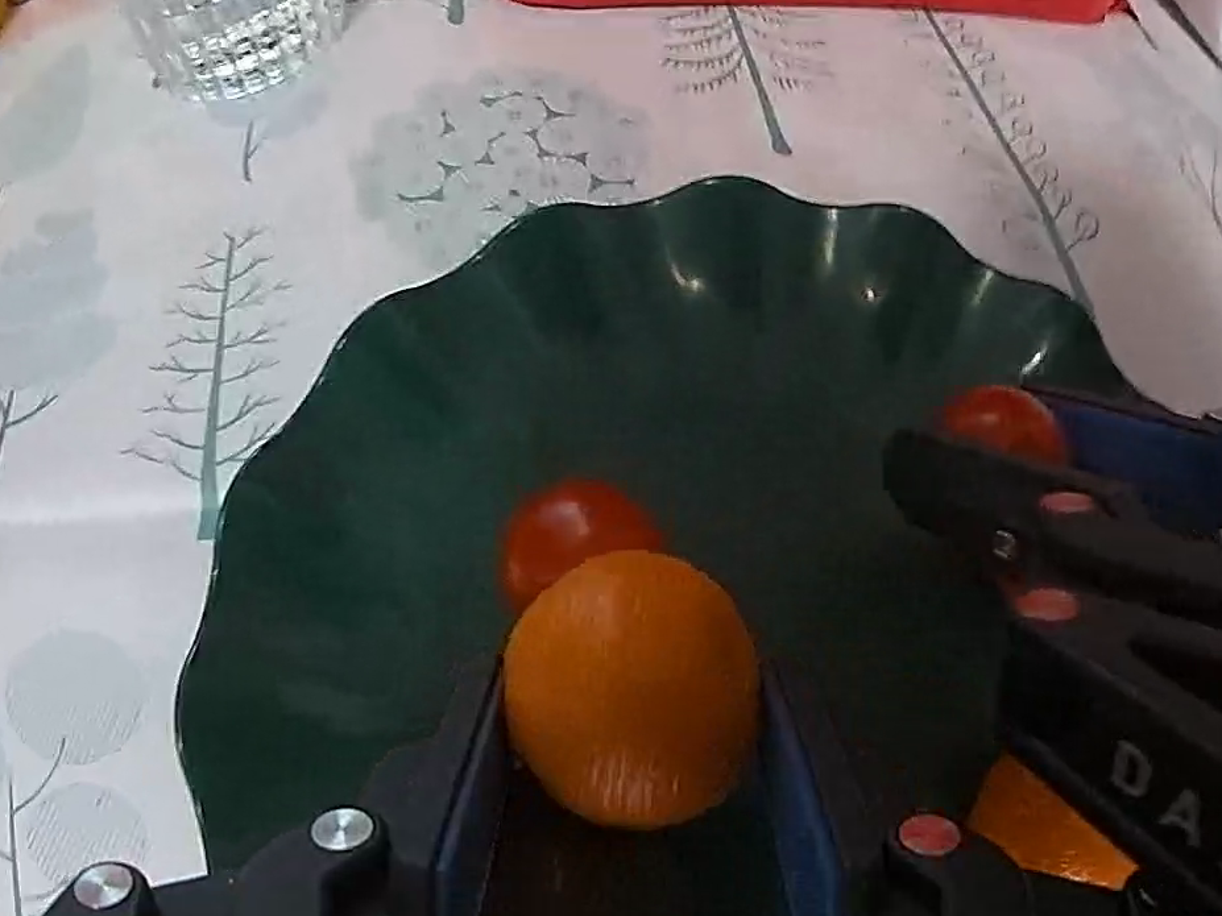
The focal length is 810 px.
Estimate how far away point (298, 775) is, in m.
0.142
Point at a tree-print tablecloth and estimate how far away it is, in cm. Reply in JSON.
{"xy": [9, 376], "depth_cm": 19.2}
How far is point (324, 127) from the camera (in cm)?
23.0
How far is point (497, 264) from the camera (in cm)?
17.9
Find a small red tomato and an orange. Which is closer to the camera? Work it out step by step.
Small red tomato: pixel (566, 530), depth ≈ 14.8 cm
Orange: pixel (632, 688), depth ≈ 9.5 cm
Compare the depths: 9.5 < 14.8
Closer to the camera: orange
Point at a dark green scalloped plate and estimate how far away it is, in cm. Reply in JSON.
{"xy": [734, 284], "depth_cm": 18.9}
